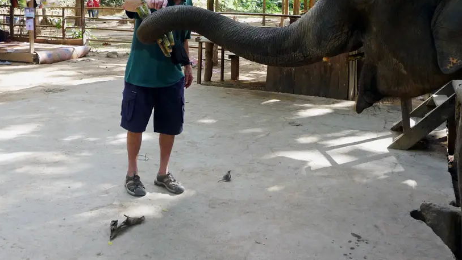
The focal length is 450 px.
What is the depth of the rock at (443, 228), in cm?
312.7
